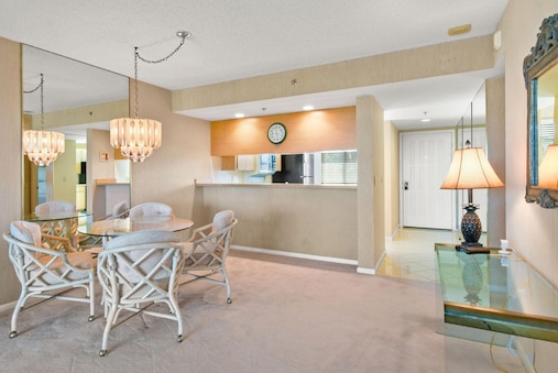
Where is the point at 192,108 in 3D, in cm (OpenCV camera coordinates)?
(-127, -113, 464)

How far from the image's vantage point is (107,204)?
392cm

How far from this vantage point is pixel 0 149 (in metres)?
2.77

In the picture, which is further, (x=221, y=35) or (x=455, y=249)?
(x=221, y=35)

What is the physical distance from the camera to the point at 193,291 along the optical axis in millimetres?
3300

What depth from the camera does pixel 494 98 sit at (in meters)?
3.47

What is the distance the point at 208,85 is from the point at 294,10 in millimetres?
2234

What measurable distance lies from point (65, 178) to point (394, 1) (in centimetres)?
352

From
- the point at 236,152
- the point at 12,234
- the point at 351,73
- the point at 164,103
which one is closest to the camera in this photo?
the point at 12,234

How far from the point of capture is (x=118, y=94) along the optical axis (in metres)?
3.98

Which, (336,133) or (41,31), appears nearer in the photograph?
(41,31)

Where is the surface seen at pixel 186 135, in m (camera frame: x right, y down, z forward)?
(-1.48, -0.81, 5.10)

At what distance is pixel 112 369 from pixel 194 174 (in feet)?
11.8

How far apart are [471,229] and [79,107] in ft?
13.3

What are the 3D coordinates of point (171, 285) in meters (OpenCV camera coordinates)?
(-0.77, 0.70, 2.26)

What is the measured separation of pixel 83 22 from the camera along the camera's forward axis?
8.51 feet

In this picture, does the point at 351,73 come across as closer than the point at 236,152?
Yes

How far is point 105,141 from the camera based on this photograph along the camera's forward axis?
385 centimetres

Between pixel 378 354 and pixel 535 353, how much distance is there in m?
0.84

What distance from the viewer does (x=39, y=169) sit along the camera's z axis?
3101 mm

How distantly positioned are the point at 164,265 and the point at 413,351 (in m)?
1.79

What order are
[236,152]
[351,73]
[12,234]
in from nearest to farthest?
1. [12,234]
2. [351,73]
3. [236,152]

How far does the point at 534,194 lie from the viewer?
1.86 metres
